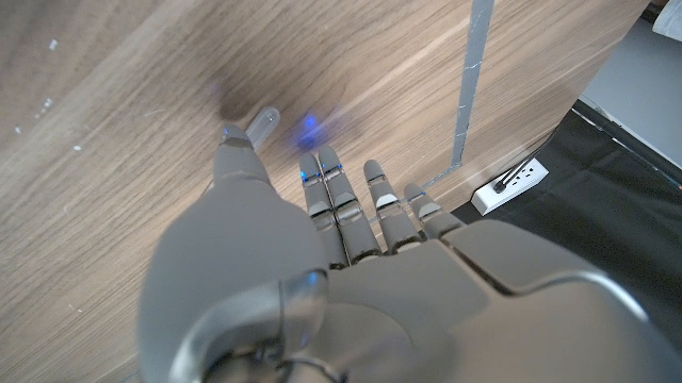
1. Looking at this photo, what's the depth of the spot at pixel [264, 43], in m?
0.125
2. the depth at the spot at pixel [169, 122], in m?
0.136
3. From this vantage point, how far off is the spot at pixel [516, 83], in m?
0.259
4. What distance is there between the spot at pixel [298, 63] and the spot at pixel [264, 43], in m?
0.022
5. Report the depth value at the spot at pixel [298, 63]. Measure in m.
0.141
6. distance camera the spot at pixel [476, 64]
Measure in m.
0.208
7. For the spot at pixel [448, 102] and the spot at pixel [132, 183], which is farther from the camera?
spot at pixel [448, 102]
